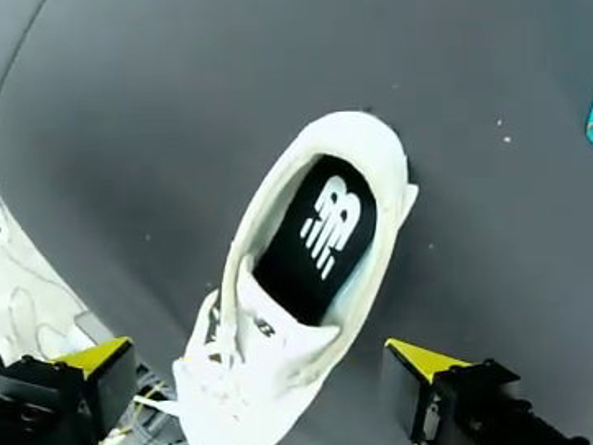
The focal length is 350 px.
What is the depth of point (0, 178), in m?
0.36
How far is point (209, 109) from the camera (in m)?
0.27
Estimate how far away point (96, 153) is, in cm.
30.6
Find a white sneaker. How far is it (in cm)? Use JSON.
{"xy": [311, 250], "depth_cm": 21.5}
